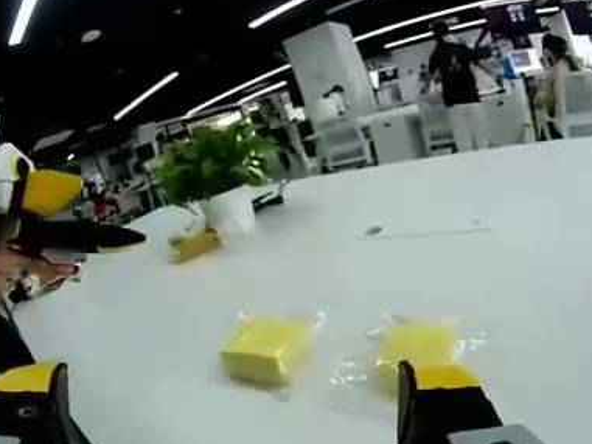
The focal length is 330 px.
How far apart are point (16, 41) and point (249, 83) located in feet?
13.667

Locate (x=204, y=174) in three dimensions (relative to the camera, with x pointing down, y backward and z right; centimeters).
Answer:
(-12.0, -79.3, -22.7)

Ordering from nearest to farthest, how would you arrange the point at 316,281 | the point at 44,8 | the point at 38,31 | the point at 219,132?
the point at 316,281, the point at 219,132, the point at 44,8, the point at 38,31

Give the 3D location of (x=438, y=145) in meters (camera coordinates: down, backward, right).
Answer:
(-0.747, -3.000, 1.451)

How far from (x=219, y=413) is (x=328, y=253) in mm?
384

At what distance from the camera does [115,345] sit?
1.639 ft

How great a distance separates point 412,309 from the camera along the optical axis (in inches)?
15.48

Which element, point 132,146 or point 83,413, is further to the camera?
point 132,146

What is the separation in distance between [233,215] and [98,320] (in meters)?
0.466

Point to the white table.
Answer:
(572, 306)

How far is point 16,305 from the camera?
903 millimetres

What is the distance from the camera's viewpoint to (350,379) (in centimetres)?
31.6

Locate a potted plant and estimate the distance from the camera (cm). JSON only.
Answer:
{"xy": [218, 166], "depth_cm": 82.7}

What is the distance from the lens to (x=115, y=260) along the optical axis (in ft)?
3.641

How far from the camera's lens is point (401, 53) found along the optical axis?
18.631ft

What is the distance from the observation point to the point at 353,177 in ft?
3.800

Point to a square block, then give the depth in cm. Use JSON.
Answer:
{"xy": [266, 348], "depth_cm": 34.5}

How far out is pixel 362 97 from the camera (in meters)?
5.340

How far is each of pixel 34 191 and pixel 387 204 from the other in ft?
2.430

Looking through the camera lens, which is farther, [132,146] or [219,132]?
[132,146]
